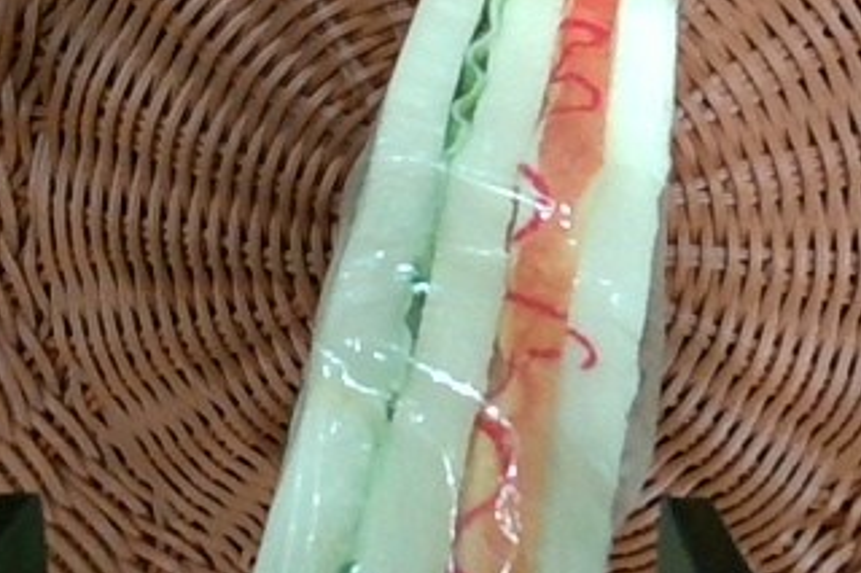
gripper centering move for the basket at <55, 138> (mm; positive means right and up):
-78, 47
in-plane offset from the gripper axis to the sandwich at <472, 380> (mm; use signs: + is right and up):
17, 23
